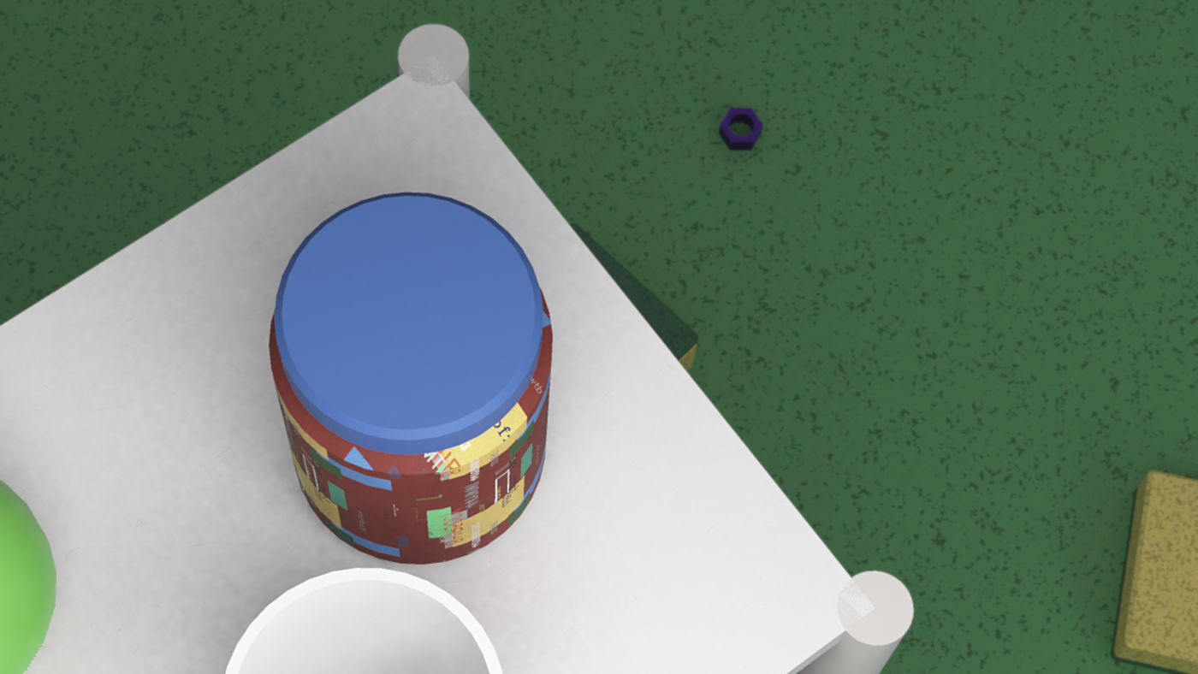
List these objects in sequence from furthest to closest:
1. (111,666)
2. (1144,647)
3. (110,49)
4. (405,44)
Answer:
1. (110,49)
2. (1144,647)
3. (405,44)
4. (111,666)

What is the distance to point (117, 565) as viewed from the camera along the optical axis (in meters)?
0.666

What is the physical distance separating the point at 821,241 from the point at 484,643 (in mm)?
637

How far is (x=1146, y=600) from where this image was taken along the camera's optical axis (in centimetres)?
110.1

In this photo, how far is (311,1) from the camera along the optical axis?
1.231 metres

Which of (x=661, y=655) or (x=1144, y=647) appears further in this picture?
(x=1144, y=647)

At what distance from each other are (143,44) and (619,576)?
25.02 inches

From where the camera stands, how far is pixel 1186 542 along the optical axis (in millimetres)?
1113

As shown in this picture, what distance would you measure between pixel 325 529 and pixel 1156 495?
0.563 metres

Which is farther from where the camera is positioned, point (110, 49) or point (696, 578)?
point (110, 49)

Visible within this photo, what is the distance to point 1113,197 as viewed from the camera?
1210 mm

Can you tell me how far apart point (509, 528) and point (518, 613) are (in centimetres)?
2.5

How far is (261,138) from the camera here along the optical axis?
1.201 metres

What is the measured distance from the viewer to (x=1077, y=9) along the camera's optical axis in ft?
4.098

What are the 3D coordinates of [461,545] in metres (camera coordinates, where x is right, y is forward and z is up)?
(-0.038, 0.654, -0.057)

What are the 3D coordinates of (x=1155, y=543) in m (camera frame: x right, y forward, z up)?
(0.261, 1.112, -0.097)

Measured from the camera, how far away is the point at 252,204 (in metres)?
0.709
